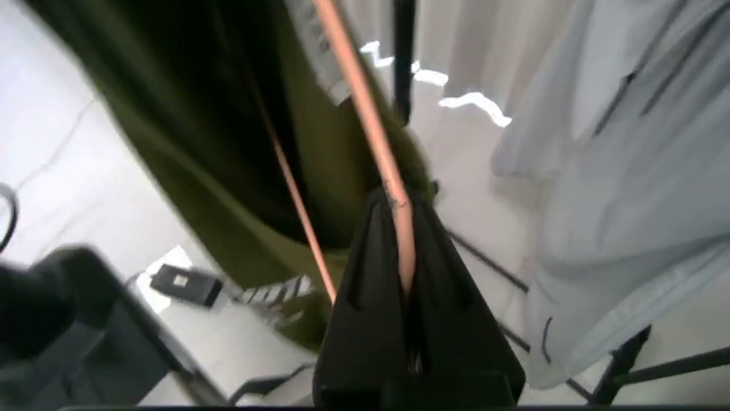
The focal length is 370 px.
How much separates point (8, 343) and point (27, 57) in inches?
88.66

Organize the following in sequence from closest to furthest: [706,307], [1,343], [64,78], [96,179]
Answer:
[1,343], [706,307], [96,179], [64,78]

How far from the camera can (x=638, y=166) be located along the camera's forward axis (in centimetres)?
42.5

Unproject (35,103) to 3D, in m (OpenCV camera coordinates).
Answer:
(-1.516, -0.471, 1.663)

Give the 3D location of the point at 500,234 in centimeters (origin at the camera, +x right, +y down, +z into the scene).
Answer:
(44.8, 9.6, 120.3)

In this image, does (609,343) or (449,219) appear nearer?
(609,343)

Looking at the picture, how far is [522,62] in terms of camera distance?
125.0 centimetres

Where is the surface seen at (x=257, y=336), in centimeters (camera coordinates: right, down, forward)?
(-31.2, 38.3, 106.8)

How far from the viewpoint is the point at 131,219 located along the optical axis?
1.293 metres

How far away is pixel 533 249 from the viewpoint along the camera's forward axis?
1.167 m

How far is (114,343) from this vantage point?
36.3 centimetres

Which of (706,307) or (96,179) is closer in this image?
(706,307)

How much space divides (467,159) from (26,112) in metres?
1.954

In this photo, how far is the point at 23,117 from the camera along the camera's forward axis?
5.333 ft

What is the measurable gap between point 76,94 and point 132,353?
1.829 m

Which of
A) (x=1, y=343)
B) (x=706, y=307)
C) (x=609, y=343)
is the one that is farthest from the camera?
(x=706, y=307)

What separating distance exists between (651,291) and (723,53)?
0.265 metres

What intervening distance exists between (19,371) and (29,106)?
1.884 meters

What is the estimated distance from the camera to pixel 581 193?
55.5 centimetres

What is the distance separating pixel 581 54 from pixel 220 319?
1104 mm

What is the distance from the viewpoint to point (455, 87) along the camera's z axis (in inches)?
58.43

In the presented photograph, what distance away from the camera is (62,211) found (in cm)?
133.0
